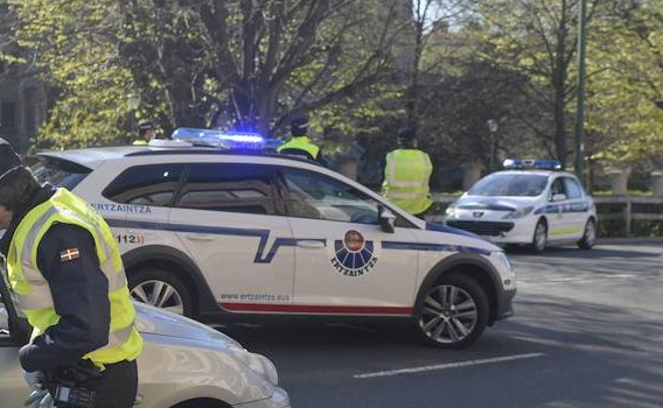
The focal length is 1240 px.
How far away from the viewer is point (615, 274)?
19425 mm

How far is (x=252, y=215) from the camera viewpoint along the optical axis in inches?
396

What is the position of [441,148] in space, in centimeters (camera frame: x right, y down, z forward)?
(467, -235, 5342)

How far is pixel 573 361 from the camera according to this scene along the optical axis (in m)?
10.7

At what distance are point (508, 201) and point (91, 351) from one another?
20.8 meters

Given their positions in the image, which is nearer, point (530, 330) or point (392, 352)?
point (392, 352)

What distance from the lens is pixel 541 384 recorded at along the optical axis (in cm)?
960

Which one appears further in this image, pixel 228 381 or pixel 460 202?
pixel 460 202

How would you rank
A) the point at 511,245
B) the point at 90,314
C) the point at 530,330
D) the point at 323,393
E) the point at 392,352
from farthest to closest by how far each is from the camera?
1. the point at 511,245
2. the point at 530,330
3. the point at 392,352
4. the point at 323,393
5. the point at 90,314

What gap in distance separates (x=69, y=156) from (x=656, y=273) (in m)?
12.4

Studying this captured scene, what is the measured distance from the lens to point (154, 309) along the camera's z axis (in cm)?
514

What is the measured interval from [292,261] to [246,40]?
13.3 meters

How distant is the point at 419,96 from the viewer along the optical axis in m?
50.6

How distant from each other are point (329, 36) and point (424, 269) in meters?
14.6

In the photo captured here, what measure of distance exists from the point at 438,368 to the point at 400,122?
1644 inches

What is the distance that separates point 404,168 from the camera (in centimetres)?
1444

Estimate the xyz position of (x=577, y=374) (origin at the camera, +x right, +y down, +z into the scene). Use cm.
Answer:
(197, 138, 1010)

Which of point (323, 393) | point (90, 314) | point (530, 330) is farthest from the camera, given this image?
point (530, 330)

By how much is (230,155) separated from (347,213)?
111 centimetres

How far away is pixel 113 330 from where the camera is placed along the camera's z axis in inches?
150

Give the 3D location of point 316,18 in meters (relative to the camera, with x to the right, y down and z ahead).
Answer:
(-0.28, -3.46, 23.25)

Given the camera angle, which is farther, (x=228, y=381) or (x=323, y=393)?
(x=323, y=393)

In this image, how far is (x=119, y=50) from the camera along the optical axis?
79.1 ft
